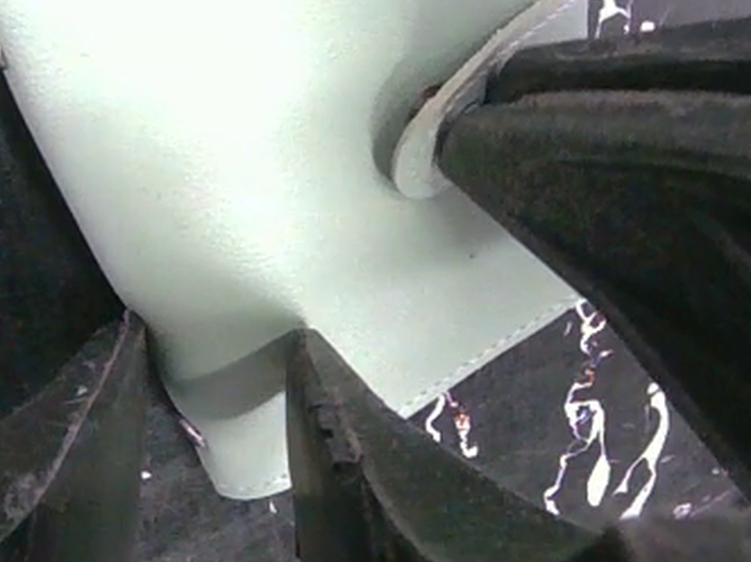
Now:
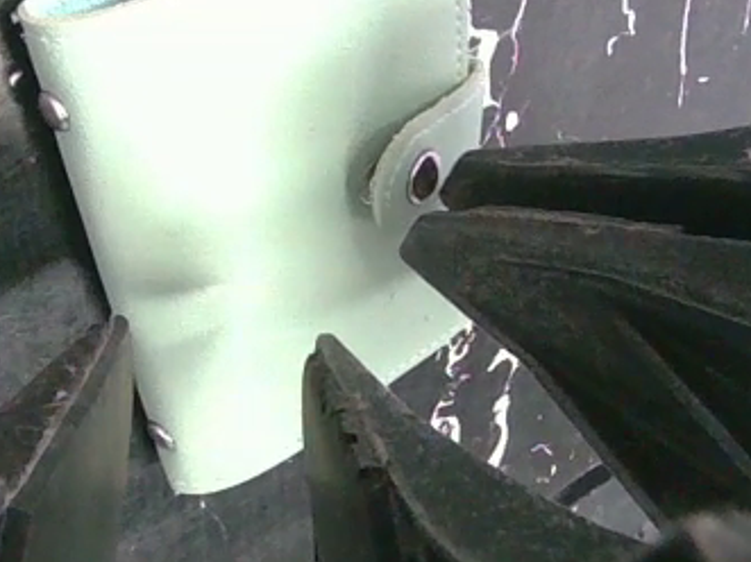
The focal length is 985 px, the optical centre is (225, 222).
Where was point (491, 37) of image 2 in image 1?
out of view
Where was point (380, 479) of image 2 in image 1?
on the gripper
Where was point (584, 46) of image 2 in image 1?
out of view
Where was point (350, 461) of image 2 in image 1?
on the gripper
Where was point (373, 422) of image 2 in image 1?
on the gripper
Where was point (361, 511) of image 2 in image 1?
on the gripper
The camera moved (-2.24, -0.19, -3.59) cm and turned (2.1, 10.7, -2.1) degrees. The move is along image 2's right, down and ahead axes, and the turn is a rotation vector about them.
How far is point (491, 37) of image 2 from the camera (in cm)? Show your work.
In image 1: out of view, so can't triangulate
Estimated depth ≈ 21.0 cm
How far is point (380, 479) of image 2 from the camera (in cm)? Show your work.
In image 1: it moves with the camera, so can't triangulate
Estimated depth ≈ 8.6 cm
